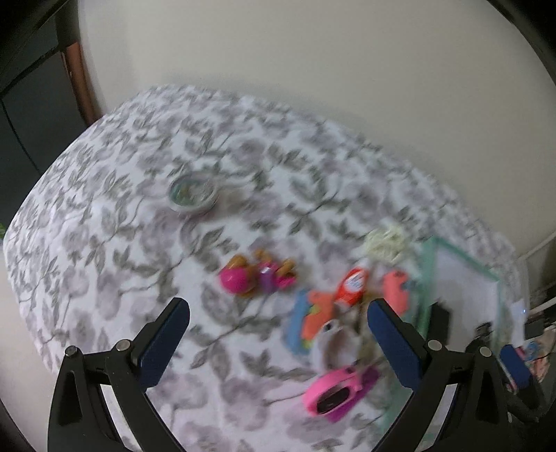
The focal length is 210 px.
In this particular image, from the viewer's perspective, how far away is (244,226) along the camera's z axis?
27.3cm

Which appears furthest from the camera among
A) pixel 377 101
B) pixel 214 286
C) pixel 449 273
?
pixel 377 101

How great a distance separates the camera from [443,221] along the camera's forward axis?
0.316 metres

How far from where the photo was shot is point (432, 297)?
246 mm

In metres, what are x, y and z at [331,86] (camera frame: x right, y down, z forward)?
(0.117, -0.327, 0.361)

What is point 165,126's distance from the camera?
36.4cm

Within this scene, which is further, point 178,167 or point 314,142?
point 314,142

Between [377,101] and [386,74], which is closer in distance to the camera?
[386,74]

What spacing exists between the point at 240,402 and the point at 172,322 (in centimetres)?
16.5

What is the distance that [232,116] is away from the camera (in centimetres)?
38.6

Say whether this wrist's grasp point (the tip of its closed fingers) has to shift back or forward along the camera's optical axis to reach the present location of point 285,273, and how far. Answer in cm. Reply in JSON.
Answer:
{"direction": "forward", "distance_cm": 9.0}

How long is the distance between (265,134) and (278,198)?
0.156m

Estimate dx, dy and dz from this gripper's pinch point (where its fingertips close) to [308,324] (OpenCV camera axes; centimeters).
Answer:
(3.3, 5.3, 7.6)

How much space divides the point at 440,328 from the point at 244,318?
0.249 meters

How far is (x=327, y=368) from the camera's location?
0.178m

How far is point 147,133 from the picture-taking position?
352 mm

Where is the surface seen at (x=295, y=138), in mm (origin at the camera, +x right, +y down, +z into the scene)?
(34, -188, 366)

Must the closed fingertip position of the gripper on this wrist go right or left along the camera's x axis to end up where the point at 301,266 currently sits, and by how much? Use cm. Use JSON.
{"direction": "right", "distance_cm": 3.0}

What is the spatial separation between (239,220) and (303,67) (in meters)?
0.372

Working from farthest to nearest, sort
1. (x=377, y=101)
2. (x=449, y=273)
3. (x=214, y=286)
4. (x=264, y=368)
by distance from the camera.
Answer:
(x=377, y=101) > (x=449, y=273) > (x=214, y=286) > (x=264, y=368)

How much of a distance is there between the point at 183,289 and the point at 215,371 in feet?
0.331

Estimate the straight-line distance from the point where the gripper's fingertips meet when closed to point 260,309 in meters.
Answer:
0.108

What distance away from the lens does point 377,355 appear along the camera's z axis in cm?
21.1

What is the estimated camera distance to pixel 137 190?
0.284 m

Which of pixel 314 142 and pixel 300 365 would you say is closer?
pixel 300 365

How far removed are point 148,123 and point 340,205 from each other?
449 millimetres

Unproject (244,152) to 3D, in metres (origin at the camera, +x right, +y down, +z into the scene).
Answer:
(-0.055, -0.147, 0.337)
